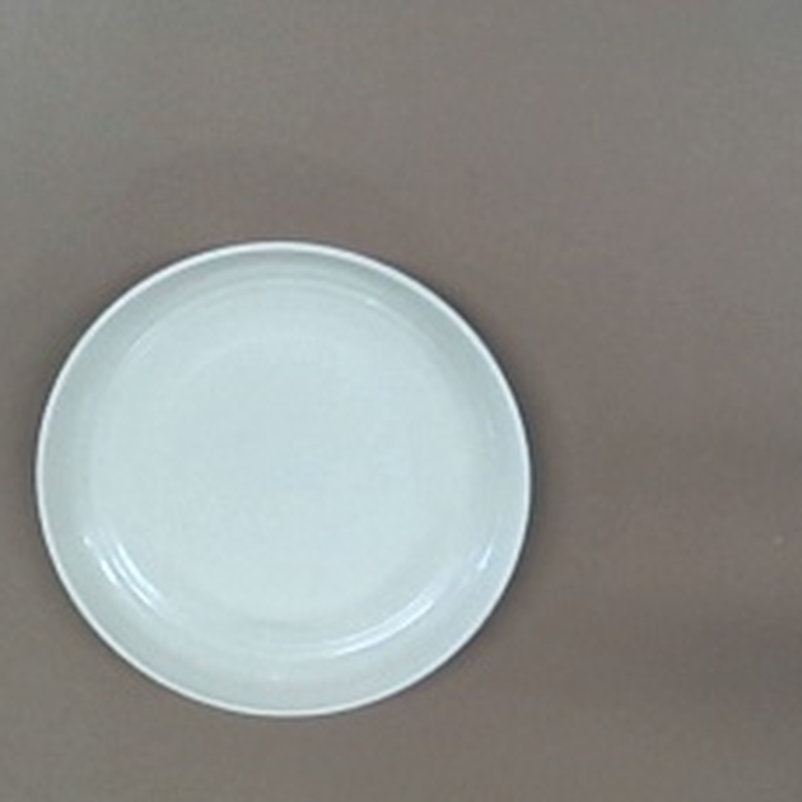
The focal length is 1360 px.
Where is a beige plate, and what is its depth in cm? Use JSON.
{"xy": [285, 478], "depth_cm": 56.9}
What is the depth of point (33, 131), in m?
0.538
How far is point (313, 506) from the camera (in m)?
0.572
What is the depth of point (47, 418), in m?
0.539
